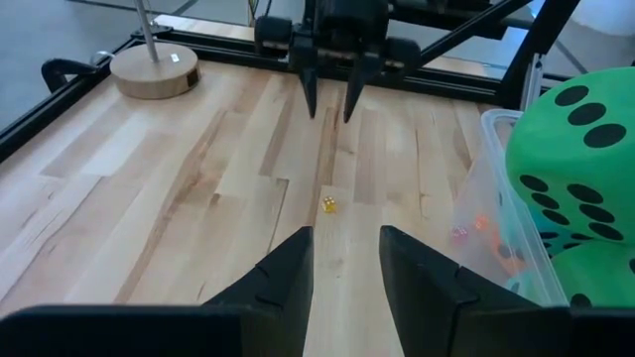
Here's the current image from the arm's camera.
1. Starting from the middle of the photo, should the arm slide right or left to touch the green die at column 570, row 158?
right
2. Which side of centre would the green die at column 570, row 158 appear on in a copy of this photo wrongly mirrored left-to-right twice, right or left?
right
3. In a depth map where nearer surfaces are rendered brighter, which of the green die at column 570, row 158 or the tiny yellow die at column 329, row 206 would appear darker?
the tiny yellow die
